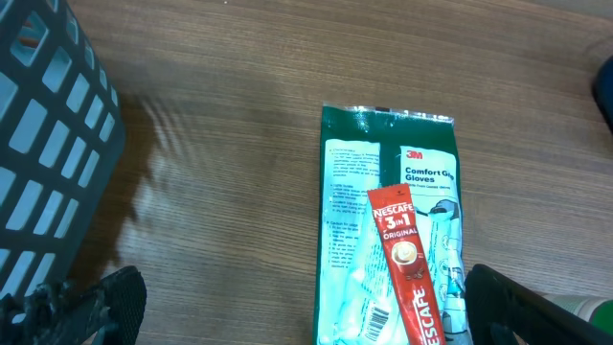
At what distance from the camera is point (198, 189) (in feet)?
0.902

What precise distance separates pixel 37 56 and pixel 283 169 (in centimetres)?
18.5

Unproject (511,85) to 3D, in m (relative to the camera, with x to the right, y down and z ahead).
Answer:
(0.234, -0.101, 0.354)

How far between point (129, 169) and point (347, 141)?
198 mm

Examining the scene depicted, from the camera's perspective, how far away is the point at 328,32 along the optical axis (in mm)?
350

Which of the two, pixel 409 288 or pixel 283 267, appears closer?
pixel 409 288

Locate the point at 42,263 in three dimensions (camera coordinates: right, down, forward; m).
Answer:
(-0.165, 0.056, 0.191)

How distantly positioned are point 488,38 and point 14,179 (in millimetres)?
457

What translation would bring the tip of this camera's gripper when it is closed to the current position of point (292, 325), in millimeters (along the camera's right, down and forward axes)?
(-12, 88, 153)

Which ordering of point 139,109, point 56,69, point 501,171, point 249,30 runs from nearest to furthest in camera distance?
point 56,69
point 139,109
point 501,171
point 249,30

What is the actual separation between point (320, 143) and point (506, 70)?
245mm

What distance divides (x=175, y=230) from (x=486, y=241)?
0.918 feet

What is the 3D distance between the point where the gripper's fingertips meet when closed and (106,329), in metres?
0.055

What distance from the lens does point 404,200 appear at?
23.5cm

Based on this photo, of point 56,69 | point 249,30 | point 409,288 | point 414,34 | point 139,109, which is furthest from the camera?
point 414,34

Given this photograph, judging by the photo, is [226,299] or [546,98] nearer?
[226,299]

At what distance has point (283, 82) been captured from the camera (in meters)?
0.321

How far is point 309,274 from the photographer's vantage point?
0.262m

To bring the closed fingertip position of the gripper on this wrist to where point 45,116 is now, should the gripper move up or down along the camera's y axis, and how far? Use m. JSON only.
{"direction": "up", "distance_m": 0.064}

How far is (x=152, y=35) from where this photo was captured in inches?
12.68

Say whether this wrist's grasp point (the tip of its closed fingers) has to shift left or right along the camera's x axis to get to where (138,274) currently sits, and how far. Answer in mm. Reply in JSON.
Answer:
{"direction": "left", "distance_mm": 50}

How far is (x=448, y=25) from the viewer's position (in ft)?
1.228

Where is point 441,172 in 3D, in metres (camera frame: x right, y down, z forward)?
(0.124, -0.001, 0.289)

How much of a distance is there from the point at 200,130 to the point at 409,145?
199mm

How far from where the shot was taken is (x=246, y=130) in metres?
0.298

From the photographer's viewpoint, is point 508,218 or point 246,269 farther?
point 508,218

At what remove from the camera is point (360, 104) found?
0.323 meters
